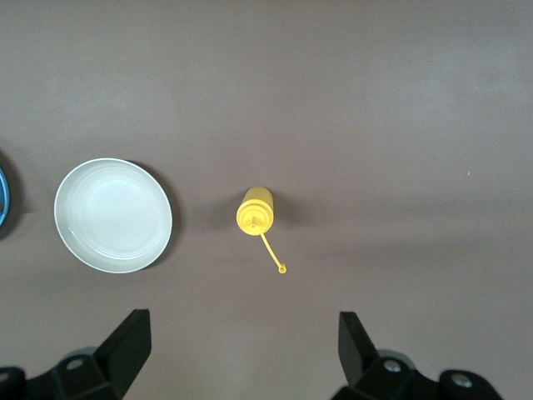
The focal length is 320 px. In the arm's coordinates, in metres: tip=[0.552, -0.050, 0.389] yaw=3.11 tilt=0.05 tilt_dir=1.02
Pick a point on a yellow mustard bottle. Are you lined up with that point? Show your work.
Yellow mustard bottle: pixel (255, 212)
Spot straight below the gripper: (262, 218)
Offset right in the image ≈ -0.009 m
Offset up in the image ≈ 0.007 m
Image right, in the arm's axes = (cos(yaw), sin(yaw)) = (cos(3.11), sin(3.11)) = (-1.000, 0.032)
Image up, in the arm's axes = (-sin(yaw), cos(yaw)) = (-0.032, -1.000)
Move = offset right · image right + offset up · image up = -0.009 · (-1.000, 0.032) + 0.007 · (-0.032, -1.000) = (0.009, -0.007) m
Goal = tip + move = (0.552, -0.050) + (0.009, -0.007) = (0.561, -0.057) m
Length of the move = √(0.009² + (-0.007)²) = 0.011 m
Lined up (within 0.02 m)? 0.011 < 0.02, so yes
